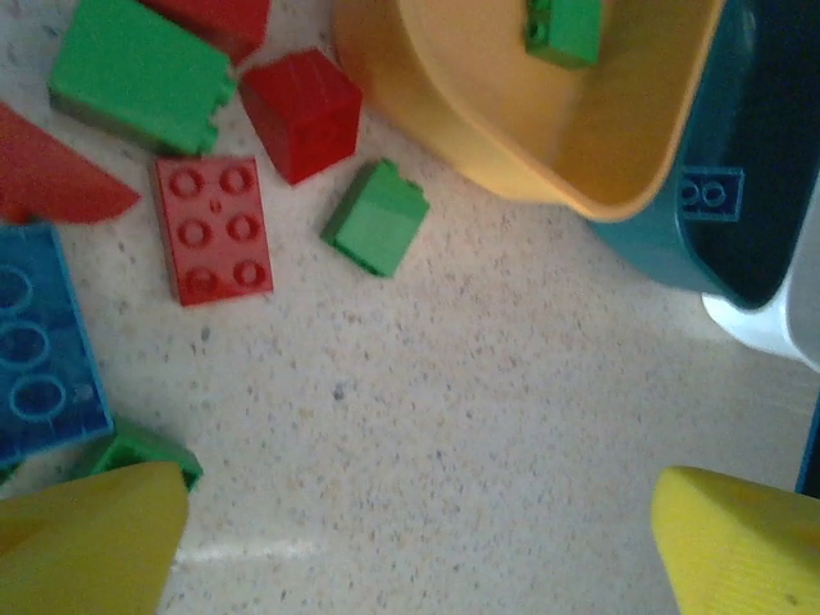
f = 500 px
(1) A tray lid slides in from the camera's right side. Which is hidden last: the blue lego at x=53, y=397 or the chunky green brick at x=374, y=224?
A: the blue lego B: the chunky green brick
Solution: A: the blue lego
(2) Would nudging the blue lego at x=53, y=397 leftward in the camera's view give it more room from the chunky green brick at x=374, y=224?
A: yes B: no
Solution: A: yes
(3) Which of the image's two halves, left or right, should you print if you want the part of the orange-yellow bin at x=536, y=131 in the print?
A: right B: left
Solution: A: right
